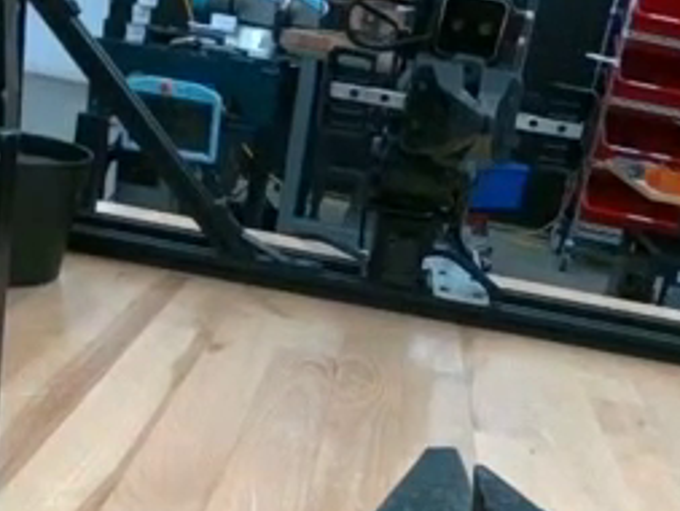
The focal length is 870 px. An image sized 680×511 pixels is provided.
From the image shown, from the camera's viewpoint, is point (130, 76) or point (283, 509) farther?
point (130, 76)

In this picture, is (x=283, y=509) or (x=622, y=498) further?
(x=622, y=498)

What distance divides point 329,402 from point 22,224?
0.874ft

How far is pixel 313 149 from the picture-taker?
9.257 feet

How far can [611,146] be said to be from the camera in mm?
4154

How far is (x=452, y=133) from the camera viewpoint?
0.531 m

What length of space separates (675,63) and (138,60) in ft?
8.442

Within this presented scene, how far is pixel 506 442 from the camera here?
1.767ft

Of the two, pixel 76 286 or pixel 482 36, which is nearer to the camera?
pixel 482 36

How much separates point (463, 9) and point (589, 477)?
310mm

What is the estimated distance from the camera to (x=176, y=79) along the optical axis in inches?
106.84

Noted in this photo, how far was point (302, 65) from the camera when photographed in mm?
2726

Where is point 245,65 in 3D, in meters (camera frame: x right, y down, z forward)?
(-0.277, -0.562, 2.674)

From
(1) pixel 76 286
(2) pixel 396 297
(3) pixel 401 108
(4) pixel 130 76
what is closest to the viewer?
(3) pixel 401 108

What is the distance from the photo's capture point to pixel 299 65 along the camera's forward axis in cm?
273.5

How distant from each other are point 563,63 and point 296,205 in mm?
2378

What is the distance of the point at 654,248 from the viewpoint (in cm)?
300.2

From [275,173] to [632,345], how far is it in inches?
87.41

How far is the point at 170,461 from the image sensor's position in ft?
1.487

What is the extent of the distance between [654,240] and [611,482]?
2.763 meters

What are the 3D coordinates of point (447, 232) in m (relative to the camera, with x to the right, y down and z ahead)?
(0.097, -0.020, 0.783)

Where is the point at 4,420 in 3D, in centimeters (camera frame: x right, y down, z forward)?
(-18.0, 8.9, 46.7)

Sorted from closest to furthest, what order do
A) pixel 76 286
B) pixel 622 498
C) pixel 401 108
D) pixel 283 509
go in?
pixel 283 509, pixel 622 498, pixel 401 108, pixel 76 286
